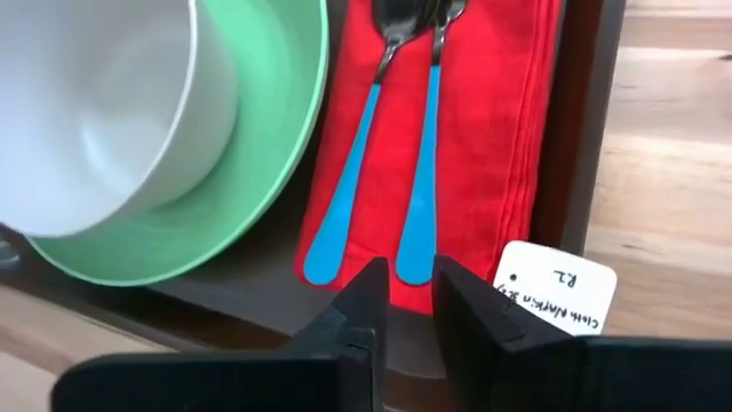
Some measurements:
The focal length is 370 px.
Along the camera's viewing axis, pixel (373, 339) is 6.1 cm out.
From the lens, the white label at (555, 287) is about 15.8 cm away.
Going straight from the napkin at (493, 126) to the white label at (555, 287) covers 8.1 cm.
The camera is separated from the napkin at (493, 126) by 18.4 cm.
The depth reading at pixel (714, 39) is 17.2 cm.
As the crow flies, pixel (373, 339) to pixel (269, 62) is 21.5 cm.
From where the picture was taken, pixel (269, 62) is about 23.2 cm away.
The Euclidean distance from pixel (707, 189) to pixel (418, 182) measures 13.2 cm.
